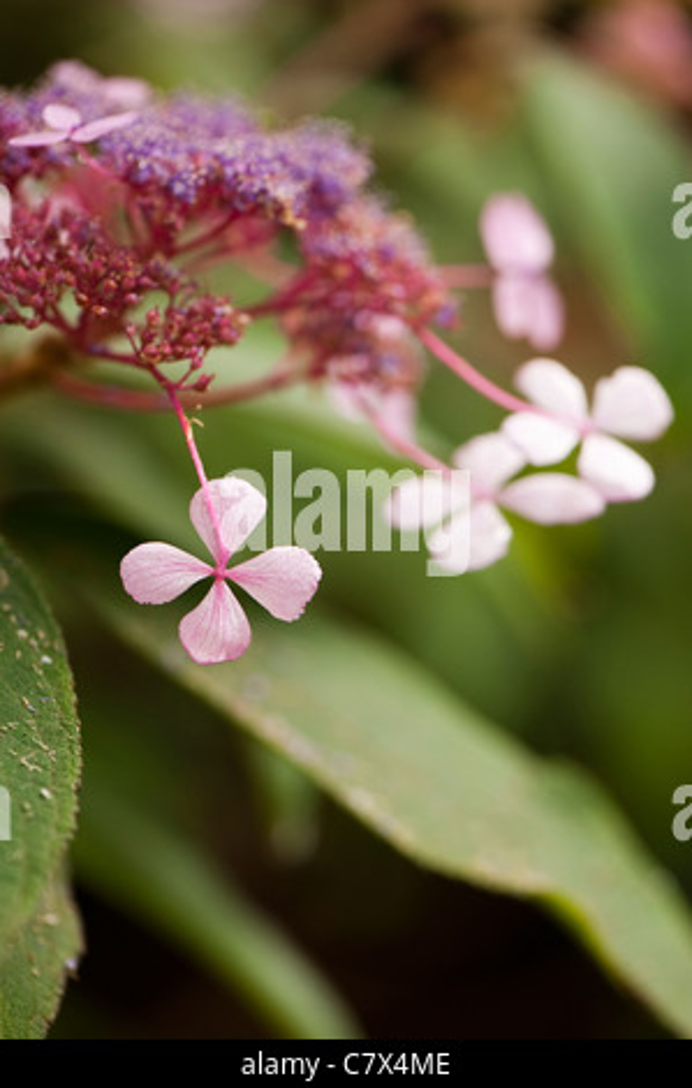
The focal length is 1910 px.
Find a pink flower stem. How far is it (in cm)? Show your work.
Location: (163, 399)
Endpoints: (61, 392), (299, 378)
Size in the image = √((299 - 61)² + (392 - 378)²) = 238 px
Real size ≈ 3.4 cm
Distance from the camera = focal length · real size / size in the image = 1910 · 3.4 / 238 = 27.3 cm
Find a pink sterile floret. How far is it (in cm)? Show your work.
Location: (482, 503)
Endpoints: (389, 519), (591, 487)
Size in the image = √((591 - 389)² + (519 - 487)²) = 205 px
Real size ≈ 2.7 cm
Distance from the camera = focal length · real size / size in the image = 1910 · 2.7 / 205 = 25.2 cm
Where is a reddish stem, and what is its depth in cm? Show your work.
Location: (473, 376)
Endpoints: (417, 332), (542, 413)
Size in the image = √((542 - 417)² + (413 - 332)²) = 149 px
Real size ≈ 2.1 cm
Distance from the camera = focal length · real size / size in the image = 1910 · 2.1 / 149 = 26.9 cm
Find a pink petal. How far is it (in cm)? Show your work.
Location: (551, 498)
Endpoints: (501, 496), (605, 505)
Size in the image = √((605 - 501)² + (505 - 496)²) = 104 px
Real size ≈ 1.4 cm
Distance from the camera = focal length · real size / size in the image = 1910 · 1.4 / 104 = 25.7 cm
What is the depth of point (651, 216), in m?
0.37
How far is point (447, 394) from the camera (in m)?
0.45
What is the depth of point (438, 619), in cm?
43.9
